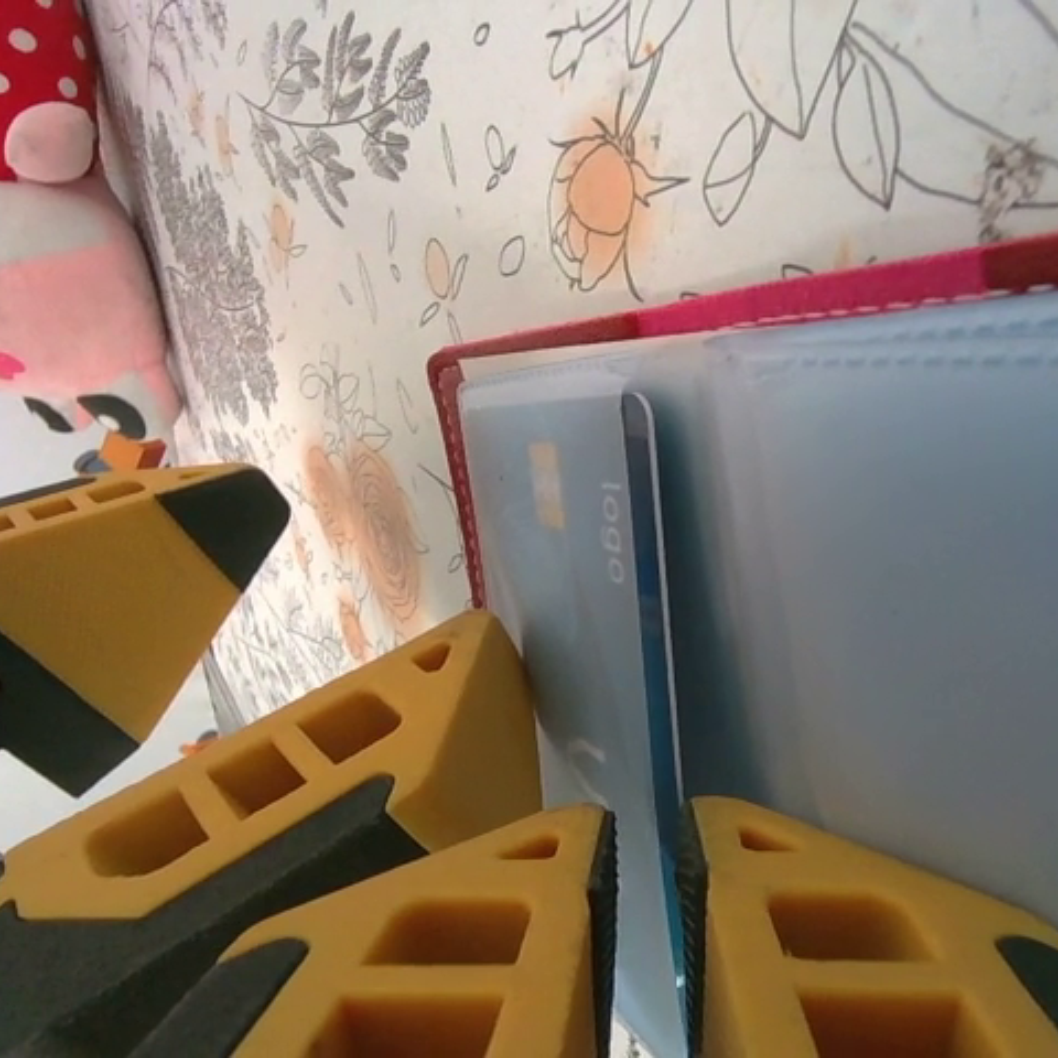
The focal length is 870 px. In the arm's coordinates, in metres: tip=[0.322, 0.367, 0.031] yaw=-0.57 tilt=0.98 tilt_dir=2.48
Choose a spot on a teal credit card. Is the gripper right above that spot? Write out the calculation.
Teal credit card: pixel (560, 461)
Where the gripper would land: (726, 806)
Error right in the image ≈ -0.025 m
Error up in the image ≈ 0.035 m
Image right, in the arm's axes = (cos(yaw), sin(yaw)) = (cos(-0.57), sin(-0.57)) = (0.842, -0.540)
Image up, in the arm's axes = (-sin(yaw), cos(yaw)) = (0.540, 0.842)
Move = error right * image right + error up * image up = -0.025 * (0.842, -0.540) + 0.035 * (0.540, 0.842) = (-0.002, 0.043) m
Target = tip + move = (0.322, 0.367) + (-0.002, 0.043) = (0.320, 0.410) m
Distance to move = sqrt((-0.002)^2 + 0.043^2) = 0.043 m
Lined up (within 0.02 m)? 0.043 >= 0.02, so no
